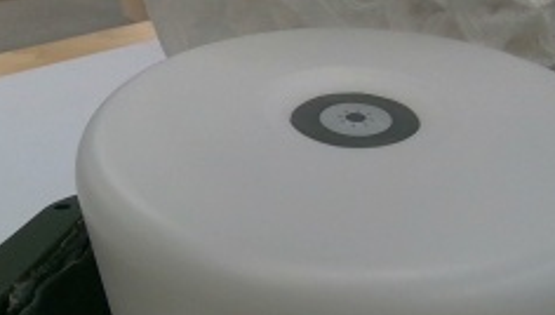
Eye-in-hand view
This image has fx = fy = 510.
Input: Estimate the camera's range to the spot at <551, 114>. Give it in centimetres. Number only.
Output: 7.0
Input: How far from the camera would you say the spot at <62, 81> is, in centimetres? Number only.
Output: 37.6
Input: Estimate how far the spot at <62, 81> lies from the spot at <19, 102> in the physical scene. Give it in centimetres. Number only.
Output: 3.9
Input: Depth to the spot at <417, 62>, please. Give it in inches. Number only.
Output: 3.2
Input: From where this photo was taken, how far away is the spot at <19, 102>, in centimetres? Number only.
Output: 34.6
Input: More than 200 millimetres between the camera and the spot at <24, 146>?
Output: Yes
